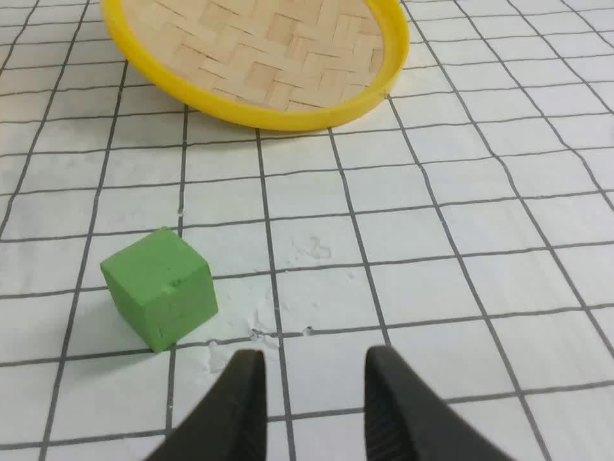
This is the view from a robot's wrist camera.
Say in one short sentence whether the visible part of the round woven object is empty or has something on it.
The visible part of it is empty.
Please tell me the depth of the surface at (501, 265) as seen from the camera.
29.3 cm
Which one is farther, camera-wise: the green cube seen at (160, 289) or the yellow-rimmed woven lid seen at (259, 51)?
The yellow-rimmed woven lid
Give me the depth of the surface at (555, 374).
24.7 cm
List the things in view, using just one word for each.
cube, lid, tiles, gripper
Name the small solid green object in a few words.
a green cube
